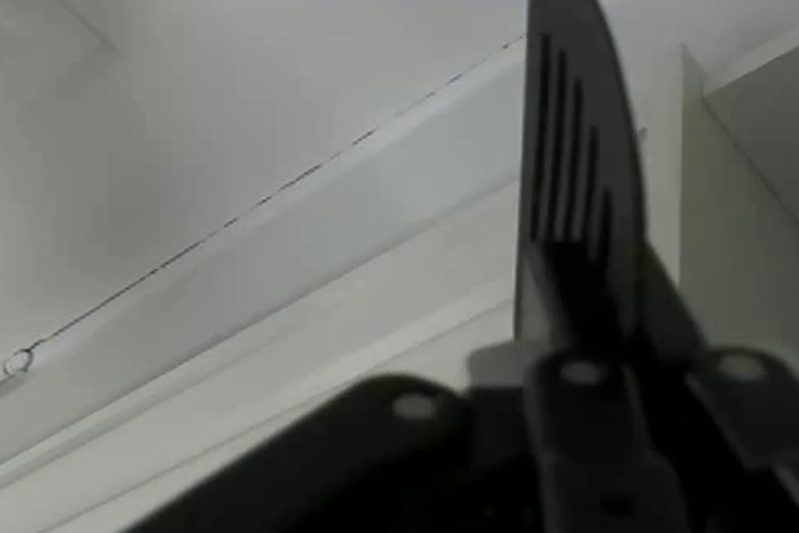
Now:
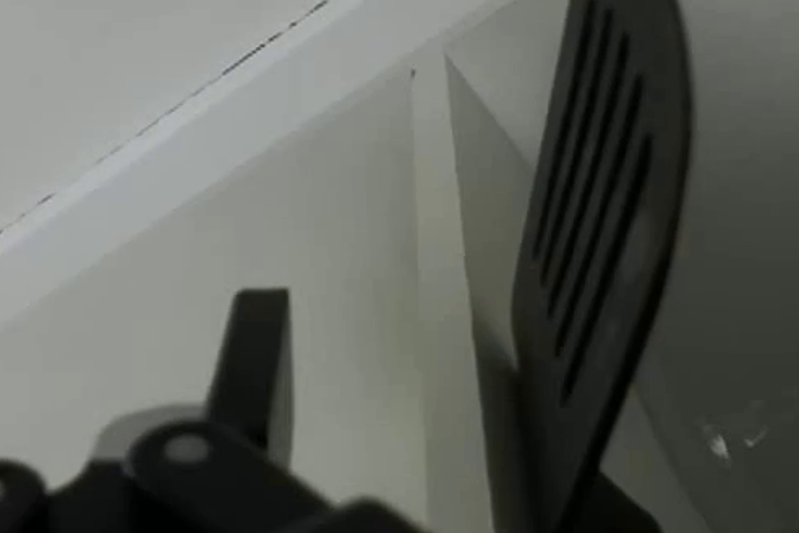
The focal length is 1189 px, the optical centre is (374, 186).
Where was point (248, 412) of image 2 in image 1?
on the gripper
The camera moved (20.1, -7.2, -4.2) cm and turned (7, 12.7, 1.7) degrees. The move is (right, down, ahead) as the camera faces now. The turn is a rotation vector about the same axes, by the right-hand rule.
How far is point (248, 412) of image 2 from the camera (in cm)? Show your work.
In image 1: it moves with the camera, so can't triangulate
Depth ≈ 12.6 cm
